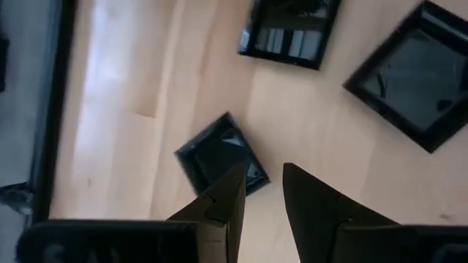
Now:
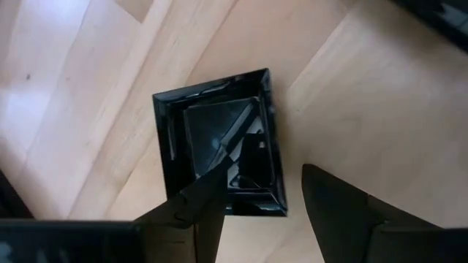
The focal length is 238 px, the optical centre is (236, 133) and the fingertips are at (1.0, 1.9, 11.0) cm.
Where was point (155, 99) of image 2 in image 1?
[176, 154]
